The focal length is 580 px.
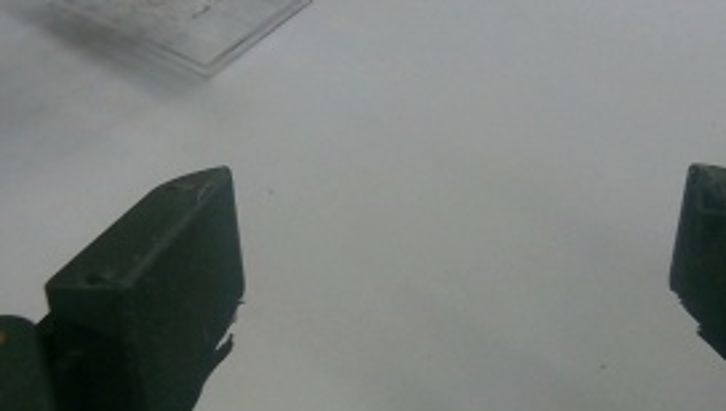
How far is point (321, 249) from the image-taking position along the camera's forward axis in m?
0.218

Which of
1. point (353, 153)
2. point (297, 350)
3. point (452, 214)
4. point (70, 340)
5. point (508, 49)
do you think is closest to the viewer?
point (70, 340)

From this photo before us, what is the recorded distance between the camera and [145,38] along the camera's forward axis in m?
0.330

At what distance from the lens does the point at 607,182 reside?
0.705 feet

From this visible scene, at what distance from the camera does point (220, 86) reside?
0.293 metres

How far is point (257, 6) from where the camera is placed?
32.7 centimetres

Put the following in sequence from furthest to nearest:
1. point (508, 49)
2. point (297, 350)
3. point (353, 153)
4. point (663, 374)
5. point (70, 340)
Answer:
1. point (508, 49)
2. point (353, 153)
3. point (297, 350)
4. point (663, 374)
5. point (70, 340)

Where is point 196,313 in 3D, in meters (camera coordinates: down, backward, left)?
(0.015, -0.084, 0.023)

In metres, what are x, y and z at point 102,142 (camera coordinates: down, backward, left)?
(-0.029, -0.279, 0.119)

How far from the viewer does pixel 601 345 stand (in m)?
0.175

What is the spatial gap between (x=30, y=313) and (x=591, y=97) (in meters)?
0.237

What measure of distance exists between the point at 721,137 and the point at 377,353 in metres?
0.161

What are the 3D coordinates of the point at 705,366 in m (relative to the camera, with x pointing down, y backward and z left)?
(0.049, -0.165, -0.103)

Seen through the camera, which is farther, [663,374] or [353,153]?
[353,153]

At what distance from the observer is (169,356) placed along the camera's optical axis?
77 millimetres

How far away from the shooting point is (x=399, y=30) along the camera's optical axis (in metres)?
0.300

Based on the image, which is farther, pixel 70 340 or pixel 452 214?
pixel 452 214

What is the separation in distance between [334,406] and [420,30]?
0.196 m

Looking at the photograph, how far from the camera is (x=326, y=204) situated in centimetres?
23.2

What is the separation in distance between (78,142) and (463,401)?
21.3cm

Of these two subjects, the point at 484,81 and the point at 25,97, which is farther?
the point at 25,97

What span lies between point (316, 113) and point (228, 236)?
0.180 m

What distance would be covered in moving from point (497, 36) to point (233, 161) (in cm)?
14.2
